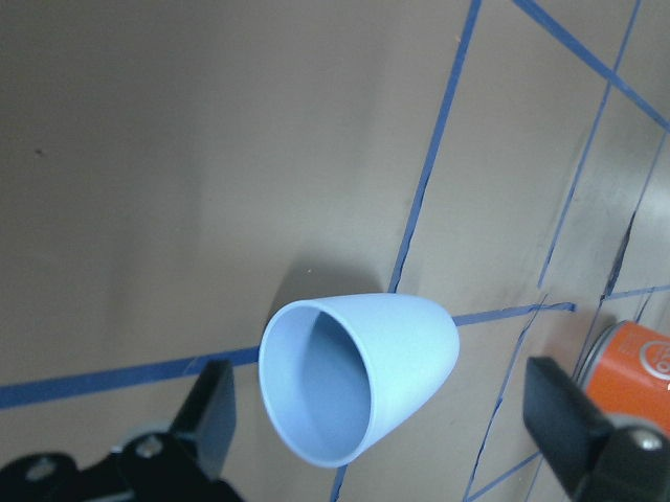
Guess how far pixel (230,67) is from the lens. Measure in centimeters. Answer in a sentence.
From the viewpoint of this photo, pixel (230,67) is 20 centimeters away.
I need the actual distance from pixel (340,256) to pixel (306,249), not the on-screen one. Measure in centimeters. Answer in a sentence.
The 3D distance between pixel (340,256) and pixel (306,249) comes to 3 centimeters.
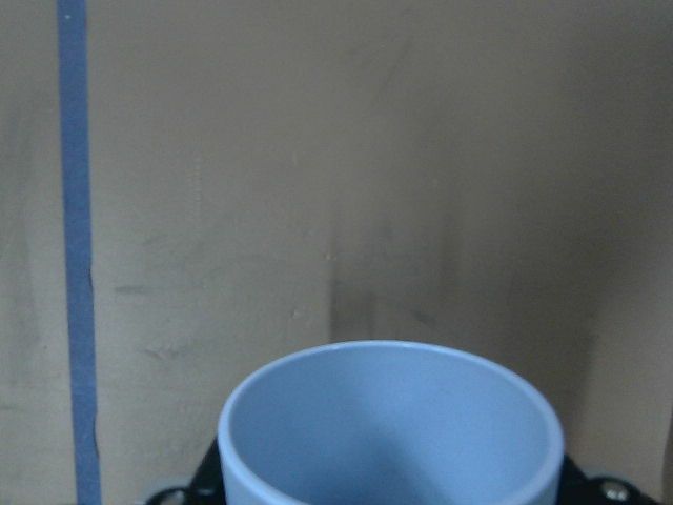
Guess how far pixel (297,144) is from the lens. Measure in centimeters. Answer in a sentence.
From the viewpoint of this photo, pixel (297,144) is 18 centimeters away.
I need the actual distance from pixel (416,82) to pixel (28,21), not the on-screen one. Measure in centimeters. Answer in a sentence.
The 3D distance between pixel (416,82) and pixel (28,21) comes to 14 centimeters.
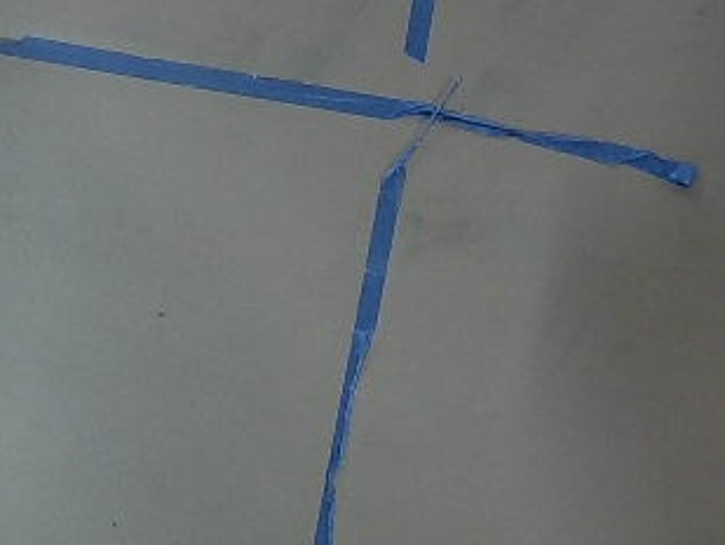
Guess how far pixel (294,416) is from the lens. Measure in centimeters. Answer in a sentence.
From the viewpoint of this photo, pixel (294,416) is 50 centimeters away.
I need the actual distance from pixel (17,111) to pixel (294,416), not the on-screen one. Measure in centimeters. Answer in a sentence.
The 3D distance between pixel (17,111) and pixel (294,416) comes to 19 centimeters.
